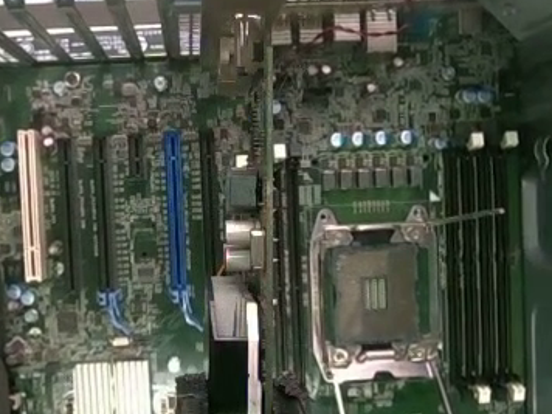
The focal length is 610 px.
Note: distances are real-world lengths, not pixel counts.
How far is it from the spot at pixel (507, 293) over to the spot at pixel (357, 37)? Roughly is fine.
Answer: 18 centimetres
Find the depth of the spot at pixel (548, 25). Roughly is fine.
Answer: 30 centimetres
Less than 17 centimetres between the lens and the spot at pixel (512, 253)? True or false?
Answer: false
